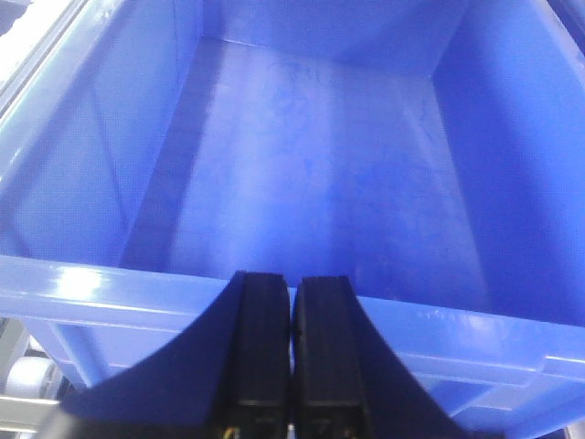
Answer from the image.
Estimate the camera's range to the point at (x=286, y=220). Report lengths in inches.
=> About 16.3 in
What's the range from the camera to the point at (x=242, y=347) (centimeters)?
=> About 8.6 cm
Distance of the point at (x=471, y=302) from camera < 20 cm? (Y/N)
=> N
